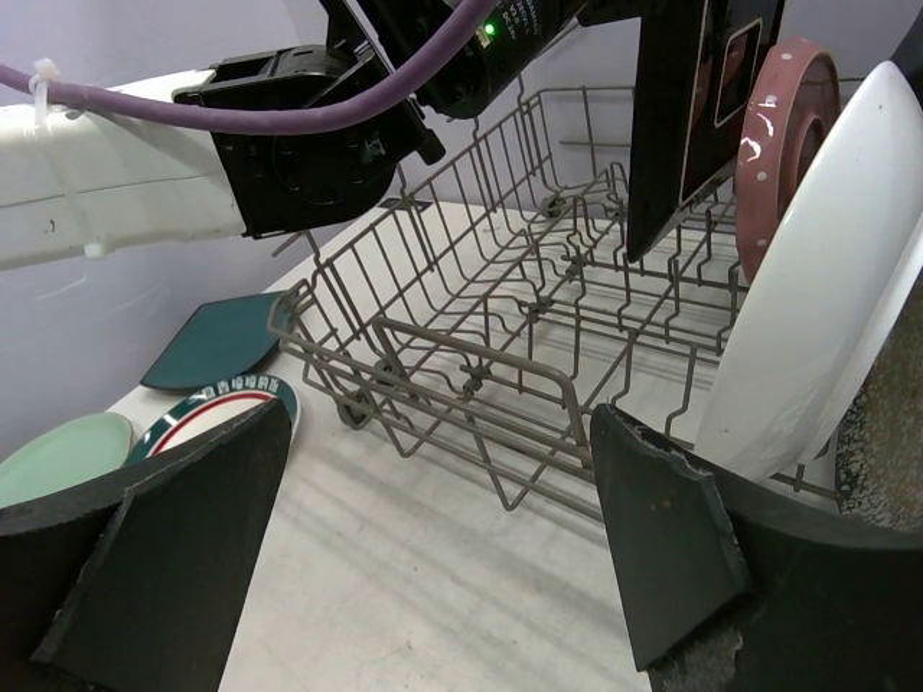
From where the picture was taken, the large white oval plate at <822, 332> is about 17.1cm away.
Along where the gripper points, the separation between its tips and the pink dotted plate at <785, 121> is 28.4cm.
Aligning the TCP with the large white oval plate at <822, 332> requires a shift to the right.
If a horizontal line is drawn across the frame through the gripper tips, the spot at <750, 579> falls below it.
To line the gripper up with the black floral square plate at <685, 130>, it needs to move 14.5cm right.
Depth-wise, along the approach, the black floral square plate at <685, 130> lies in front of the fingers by 25.1cm.
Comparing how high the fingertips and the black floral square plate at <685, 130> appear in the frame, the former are lower.
